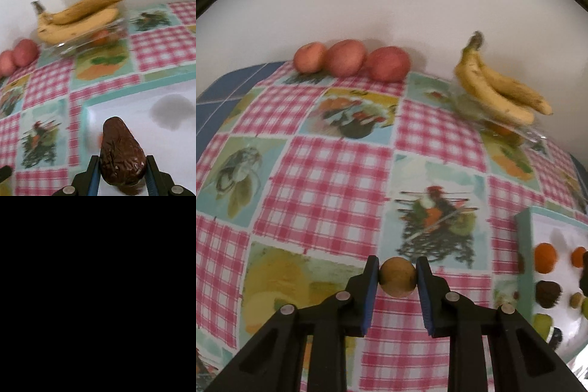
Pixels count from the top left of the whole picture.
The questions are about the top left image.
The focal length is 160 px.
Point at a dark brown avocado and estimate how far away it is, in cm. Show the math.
Pixel: (120, 154)
Edge pixels: (100, 151), (143, 151)
Size in pixels = 143 - 100 = 43 px
Physical size: about 3.0 cm
Depth = focal length * physical size / size in pixels = 160 * 3.0 / 43 = 11.2 cm
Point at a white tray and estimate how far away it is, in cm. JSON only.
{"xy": [173, 86], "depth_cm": 20.1}
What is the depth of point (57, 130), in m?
0.242
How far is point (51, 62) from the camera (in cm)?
33.9
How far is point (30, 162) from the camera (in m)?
0.230
